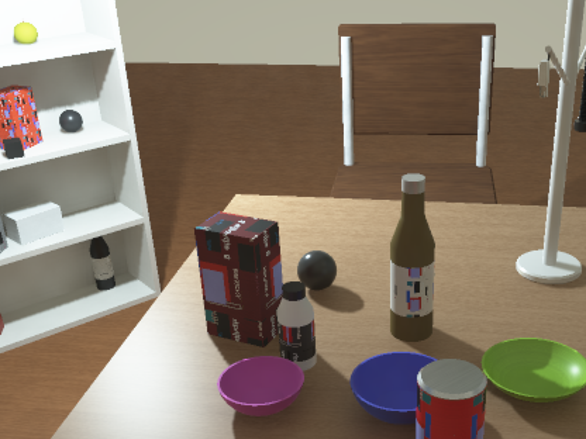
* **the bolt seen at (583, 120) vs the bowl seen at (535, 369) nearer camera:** bowl
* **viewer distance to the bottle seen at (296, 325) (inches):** 40.5
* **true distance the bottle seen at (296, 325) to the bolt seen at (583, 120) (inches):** 25.1
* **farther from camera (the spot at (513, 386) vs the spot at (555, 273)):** spot at (555, 273)
